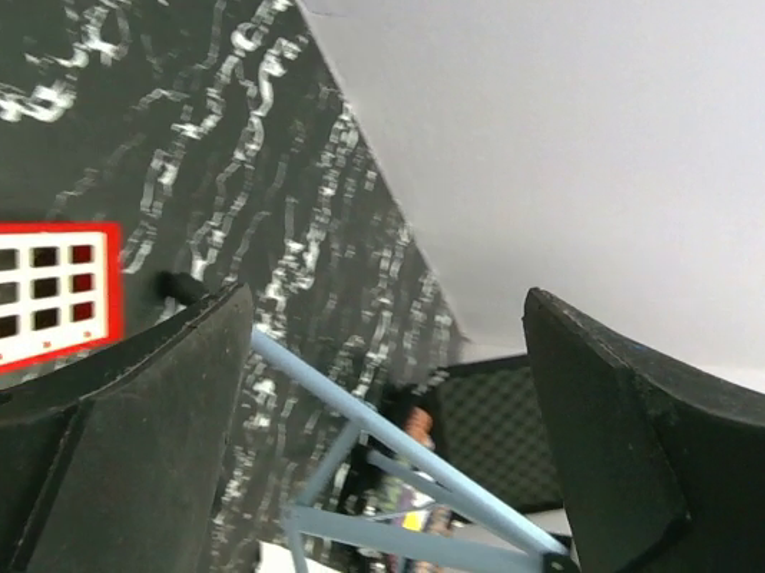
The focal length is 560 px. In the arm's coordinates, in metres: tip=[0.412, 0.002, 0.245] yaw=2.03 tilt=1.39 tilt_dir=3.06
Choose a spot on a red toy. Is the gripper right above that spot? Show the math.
Red toy: at (33, 290)
Going straight down, the gripper lands: left of the picture
Gap right in the picture ≈ 0.041 m
Gap up in the picture ≈ 0.004 m
Picture right, in the arm's axes = (cos(yaw), sin(yaw)) = (cos(2.03), sin(2.03)) = (-0.443, 0.896)
Picture up, in the arm's axes = (-sin(yaw), cos(yaw)) = (-0.896, -0.443)
Move = gap right · picture right + gap up · picture up = 0.041 · (-0.443, 0.896) + 0.004 · (-0.896, -0.443) = (-0.022, 0.035) m
Goal = tip + move = (0.412, 0.002) + (-0.022, 0.035) = (0.390, 0.037) m
Distance to move = √((-0.022)² + 0.035²) = 0.041 m
Lined up (within 0.02 m)? 0.041 ≥ 0.02, so no
